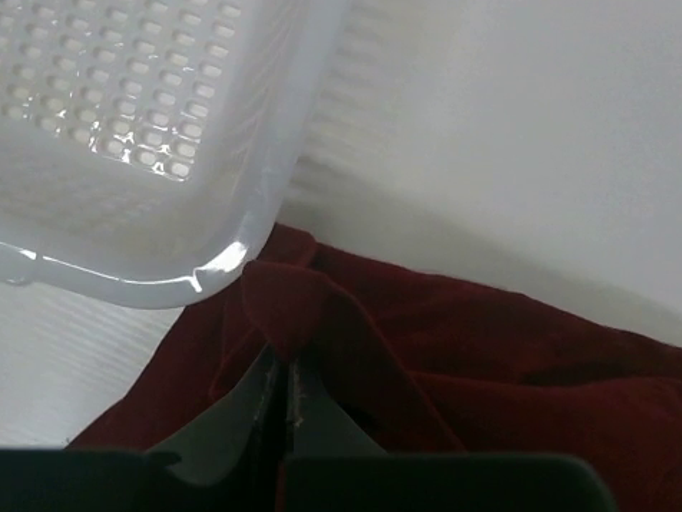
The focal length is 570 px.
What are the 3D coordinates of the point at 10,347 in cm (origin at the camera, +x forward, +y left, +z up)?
(25.3, 15.5, -4.3)

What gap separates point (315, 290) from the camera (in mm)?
141

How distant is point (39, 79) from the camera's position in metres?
0.251

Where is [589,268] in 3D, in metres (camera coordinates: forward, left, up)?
(0.278, -0.120, -0.007)

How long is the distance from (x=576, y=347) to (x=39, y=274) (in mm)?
228

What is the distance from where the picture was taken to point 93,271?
0.529 ft

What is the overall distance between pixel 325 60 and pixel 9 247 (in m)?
0.107

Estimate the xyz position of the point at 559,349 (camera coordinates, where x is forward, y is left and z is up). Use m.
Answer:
(0.264, -0.101, -0.043)

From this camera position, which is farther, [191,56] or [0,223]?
[191,56]

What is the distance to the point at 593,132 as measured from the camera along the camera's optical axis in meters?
0.278

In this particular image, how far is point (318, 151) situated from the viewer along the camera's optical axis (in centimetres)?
26.5

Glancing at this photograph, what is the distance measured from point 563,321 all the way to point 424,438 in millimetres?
129

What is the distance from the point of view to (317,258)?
0.258 m

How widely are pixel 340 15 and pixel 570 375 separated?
0.192 m

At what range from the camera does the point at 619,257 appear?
0.280 metres

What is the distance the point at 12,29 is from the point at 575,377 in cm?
30.2

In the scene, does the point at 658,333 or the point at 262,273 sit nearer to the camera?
the point at 262,273

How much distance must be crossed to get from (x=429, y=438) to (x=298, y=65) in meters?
0.117

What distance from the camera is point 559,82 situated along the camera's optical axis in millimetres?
276

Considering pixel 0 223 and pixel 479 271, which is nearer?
pixel 0 223

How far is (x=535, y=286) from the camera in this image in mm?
276
